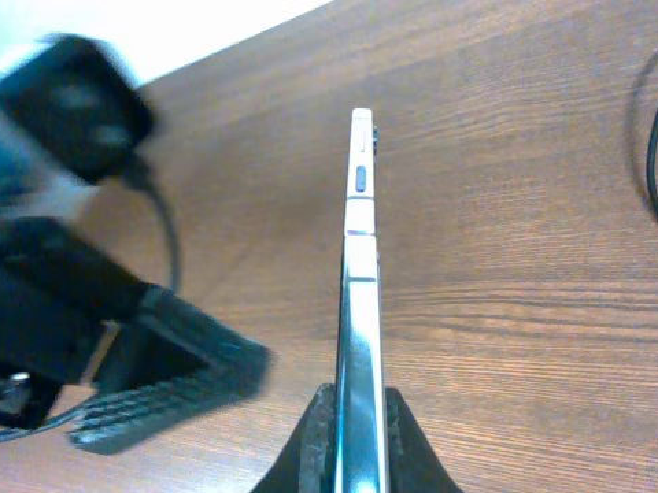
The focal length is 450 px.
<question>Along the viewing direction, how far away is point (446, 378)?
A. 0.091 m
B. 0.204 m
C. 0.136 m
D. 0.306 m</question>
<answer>D</answer>
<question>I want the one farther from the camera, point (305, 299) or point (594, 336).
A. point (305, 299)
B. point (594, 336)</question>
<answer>A</answer>
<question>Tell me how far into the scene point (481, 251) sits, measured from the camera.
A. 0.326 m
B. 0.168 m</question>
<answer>A</answer>
